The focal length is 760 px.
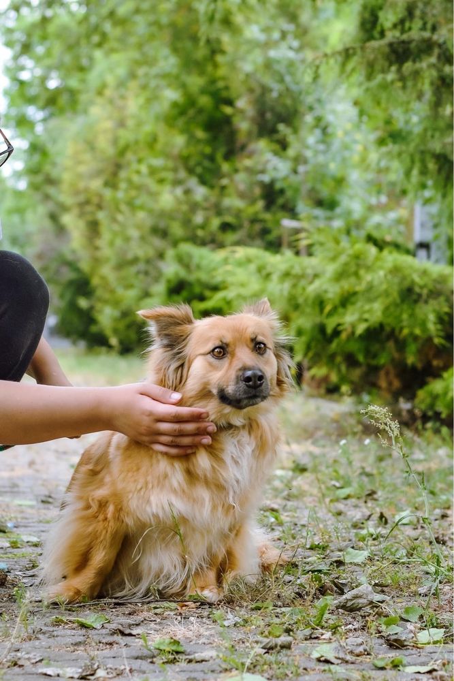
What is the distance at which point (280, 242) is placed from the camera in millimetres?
13164

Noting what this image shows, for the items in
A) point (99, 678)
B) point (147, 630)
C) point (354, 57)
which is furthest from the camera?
point (354, 57)

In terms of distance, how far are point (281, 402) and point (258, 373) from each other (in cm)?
36

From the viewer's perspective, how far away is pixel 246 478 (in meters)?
2.93

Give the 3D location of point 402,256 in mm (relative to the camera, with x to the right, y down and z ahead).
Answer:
(1425, -682, 6129)

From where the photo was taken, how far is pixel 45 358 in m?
3.10

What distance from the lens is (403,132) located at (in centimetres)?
599

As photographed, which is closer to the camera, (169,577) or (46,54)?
(169,577)

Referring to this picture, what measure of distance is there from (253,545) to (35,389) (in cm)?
114

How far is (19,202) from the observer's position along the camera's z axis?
101ft

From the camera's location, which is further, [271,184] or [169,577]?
[271,184]

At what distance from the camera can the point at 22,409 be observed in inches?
98.7

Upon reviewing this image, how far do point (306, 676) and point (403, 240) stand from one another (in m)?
7.57

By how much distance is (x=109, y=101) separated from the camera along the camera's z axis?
58.3ft

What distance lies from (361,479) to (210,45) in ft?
33.5

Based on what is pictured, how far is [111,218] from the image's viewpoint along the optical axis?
56.5 feet

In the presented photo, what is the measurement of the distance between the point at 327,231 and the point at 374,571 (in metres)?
4.07

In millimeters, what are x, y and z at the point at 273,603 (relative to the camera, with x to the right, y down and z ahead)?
(168, 941, 2709)

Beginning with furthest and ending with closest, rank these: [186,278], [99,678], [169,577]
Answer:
[186,278] > [169,577] > [99,678]

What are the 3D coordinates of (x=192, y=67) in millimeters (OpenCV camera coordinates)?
(-611, -4811, 13297)

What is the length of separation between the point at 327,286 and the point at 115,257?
1067cm

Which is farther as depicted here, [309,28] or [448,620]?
[309,28]

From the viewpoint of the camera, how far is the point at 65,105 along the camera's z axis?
47.2 ft
